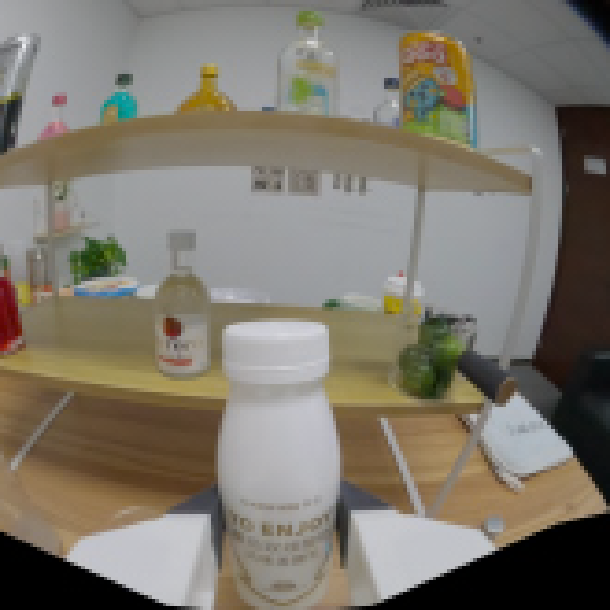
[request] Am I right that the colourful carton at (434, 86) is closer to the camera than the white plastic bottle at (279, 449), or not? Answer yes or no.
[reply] No
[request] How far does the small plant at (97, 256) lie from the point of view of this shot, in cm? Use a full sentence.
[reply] The range from the camera to the small plant at (97, 256) is 121.2 cm.
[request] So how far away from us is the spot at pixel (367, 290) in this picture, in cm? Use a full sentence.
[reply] The distance between the lens and the spot at pixel (367, 290) is 214.5 cm.
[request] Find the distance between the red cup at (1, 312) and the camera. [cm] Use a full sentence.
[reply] The distance from the camera to the red cup at (1, 312) is 18.0 cm.
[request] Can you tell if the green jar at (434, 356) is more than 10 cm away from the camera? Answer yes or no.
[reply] Yes
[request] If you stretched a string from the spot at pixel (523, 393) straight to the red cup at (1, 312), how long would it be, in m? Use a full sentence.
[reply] The Euclidean distance from the spot at pixel (523, 393) to the red cup at (1, 312) measures 2.778 m.
